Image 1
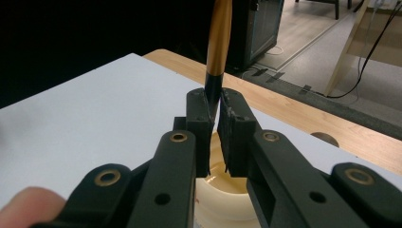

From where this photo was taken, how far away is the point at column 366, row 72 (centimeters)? about 167.0 cm
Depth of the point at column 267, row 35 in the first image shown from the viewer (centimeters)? about 186.9 cm
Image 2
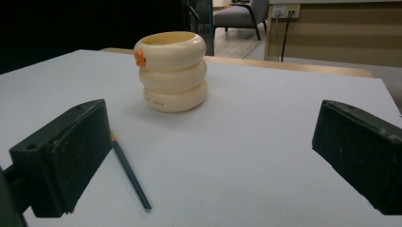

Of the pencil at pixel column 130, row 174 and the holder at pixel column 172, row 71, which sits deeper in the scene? the holder
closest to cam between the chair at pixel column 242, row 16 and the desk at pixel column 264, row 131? the desk
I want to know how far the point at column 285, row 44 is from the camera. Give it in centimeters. about 144.5 cm
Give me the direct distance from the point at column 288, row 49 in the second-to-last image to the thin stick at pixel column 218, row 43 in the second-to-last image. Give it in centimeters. about 223.3 cm
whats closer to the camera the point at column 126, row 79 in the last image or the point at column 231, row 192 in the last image the point at column 231, row 192 in the last image
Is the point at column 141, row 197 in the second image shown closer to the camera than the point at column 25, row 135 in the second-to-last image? yep
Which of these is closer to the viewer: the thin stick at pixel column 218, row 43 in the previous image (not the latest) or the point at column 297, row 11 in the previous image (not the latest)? the thin stick at pixel column 218, row 43 in the previous image (not the latest)
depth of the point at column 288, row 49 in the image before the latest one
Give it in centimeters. about 204.9 cm
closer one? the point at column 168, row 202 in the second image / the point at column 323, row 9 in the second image the point at column 168, row 202 in the second image
